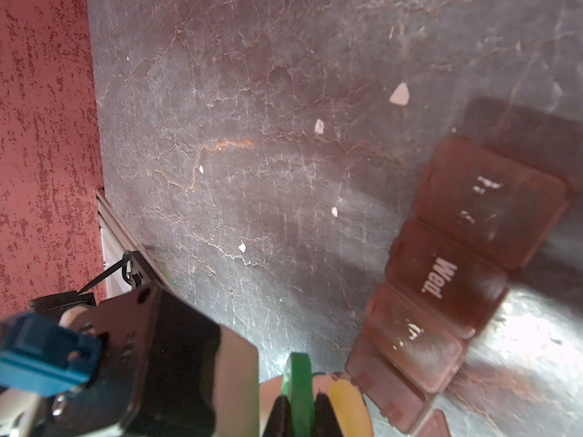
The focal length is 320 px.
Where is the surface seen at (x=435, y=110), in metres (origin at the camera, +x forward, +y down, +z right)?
(0.129, -0.040, 0.058)

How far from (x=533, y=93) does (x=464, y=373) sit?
0.106 meters

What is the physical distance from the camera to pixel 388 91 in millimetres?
143

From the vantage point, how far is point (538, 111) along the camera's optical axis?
10.5 cm

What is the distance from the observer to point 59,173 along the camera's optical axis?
1.832ft

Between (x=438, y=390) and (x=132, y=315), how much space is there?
0.113 metres

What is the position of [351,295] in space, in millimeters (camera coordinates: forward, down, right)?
(176, 41, 34)

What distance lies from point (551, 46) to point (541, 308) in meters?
0.081

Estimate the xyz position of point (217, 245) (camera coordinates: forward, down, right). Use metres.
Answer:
(0.283, 0.023, -0.065)

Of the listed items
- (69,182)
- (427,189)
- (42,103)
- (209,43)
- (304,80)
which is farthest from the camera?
(69,182)

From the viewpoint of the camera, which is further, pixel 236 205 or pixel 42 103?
pixel 42 103

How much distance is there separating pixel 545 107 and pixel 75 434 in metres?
0.149

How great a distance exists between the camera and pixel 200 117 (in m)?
0.272

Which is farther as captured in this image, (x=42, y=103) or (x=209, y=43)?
(x=42, y=103)

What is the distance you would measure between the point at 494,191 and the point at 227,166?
193 mm

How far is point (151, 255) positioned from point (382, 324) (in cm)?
37.0

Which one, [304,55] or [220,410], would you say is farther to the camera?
[304,55]

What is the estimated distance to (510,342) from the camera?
0.119 metres

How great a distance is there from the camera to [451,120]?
4.92 inches

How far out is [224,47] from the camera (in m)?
0.231

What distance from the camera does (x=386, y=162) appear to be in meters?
0.149

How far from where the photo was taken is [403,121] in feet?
0.459

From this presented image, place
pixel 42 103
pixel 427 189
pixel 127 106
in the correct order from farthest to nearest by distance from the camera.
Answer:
1. pixel 42 103
2. pixel 127 106
3. pixel 427 189
